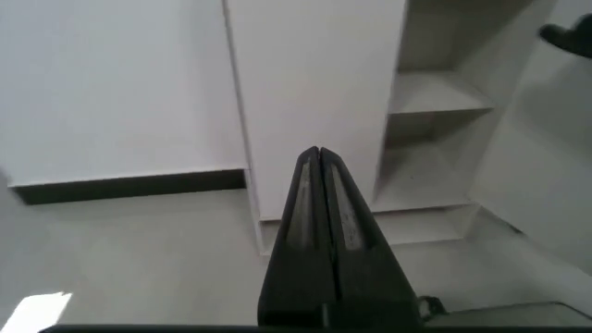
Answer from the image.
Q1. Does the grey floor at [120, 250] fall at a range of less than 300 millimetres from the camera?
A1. No

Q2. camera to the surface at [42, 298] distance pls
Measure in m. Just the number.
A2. 0.584

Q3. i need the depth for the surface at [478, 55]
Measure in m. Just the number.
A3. 0.558

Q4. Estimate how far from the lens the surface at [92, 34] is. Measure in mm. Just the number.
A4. 540

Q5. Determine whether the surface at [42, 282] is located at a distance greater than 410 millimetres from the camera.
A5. Yes

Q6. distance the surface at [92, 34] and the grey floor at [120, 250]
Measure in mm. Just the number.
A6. 436

